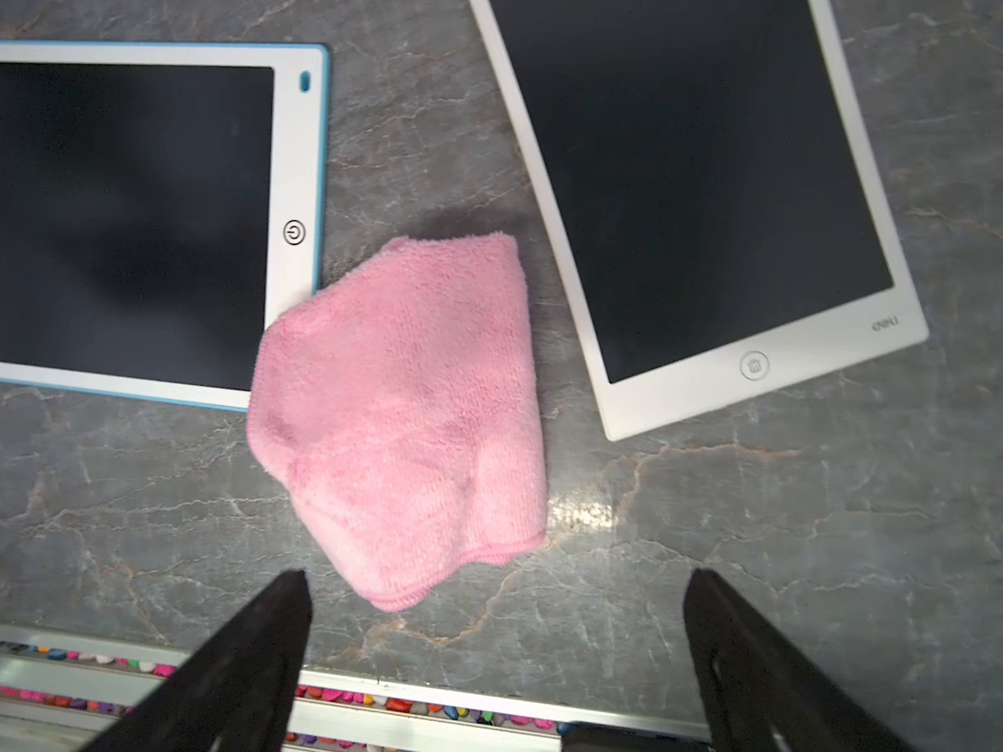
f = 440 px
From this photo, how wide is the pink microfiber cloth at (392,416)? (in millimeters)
134 millimeters
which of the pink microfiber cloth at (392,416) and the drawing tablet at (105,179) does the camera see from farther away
the drawing tablet
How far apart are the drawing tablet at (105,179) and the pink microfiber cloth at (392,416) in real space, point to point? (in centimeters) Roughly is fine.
23 centimeters
